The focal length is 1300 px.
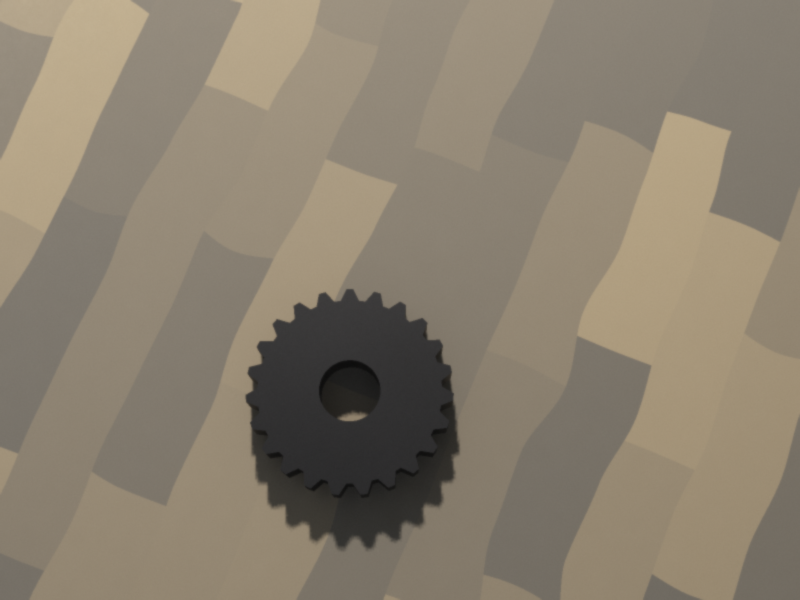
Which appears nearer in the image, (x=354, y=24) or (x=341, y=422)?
(x=341, y=422)

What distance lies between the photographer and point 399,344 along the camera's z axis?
28.1 cm

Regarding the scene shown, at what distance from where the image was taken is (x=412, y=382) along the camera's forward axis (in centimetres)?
27.9

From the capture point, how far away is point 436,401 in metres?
0.278

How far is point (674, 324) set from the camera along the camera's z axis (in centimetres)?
29.2

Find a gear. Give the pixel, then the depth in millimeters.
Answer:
[329, 352], 281 millimeters

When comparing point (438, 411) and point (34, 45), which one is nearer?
point (438, 411)

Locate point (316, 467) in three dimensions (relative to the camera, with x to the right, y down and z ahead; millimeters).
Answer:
(-18, 35, 275)

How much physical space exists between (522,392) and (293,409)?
5.1 cm

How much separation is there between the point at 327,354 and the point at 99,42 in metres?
0.095

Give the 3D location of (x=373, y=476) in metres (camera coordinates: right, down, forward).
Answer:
(-0.006, 0.037, 0.275)

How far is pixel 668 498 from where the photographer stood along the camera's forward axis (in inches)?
11.15

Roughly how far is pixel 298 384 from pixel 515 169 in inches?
2.80

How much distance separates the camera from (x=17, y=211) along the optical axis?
0.298 metres

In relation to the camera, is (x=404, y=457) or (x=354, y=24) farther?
(x=354, y=24)

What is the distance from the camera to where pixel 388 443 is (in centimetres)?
27.7

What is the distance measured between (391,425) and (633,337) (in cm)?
5.9

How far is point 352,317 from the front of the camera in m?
0.283
